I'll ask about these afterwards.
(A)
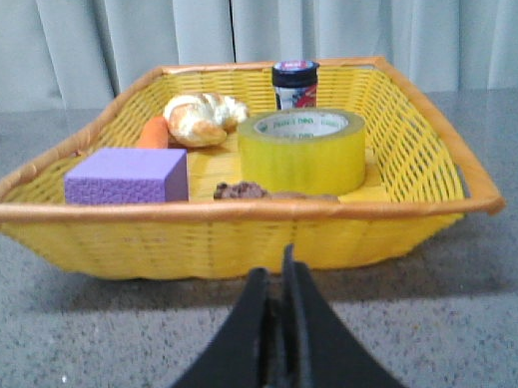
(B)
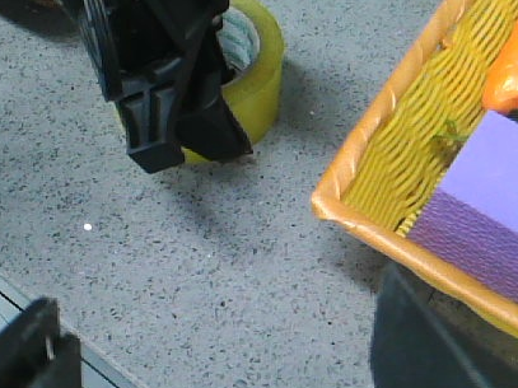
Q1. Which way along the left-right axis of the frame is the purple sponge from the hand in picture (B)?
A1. right

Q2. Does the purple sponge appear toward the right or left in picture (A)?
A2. left

